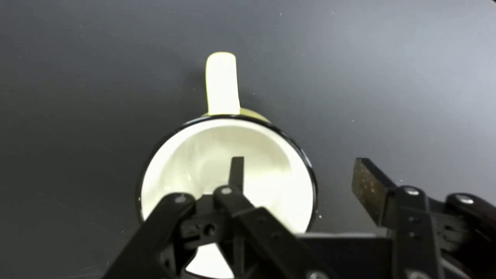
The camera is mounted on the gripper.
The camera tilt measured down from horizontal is 78 degrees.
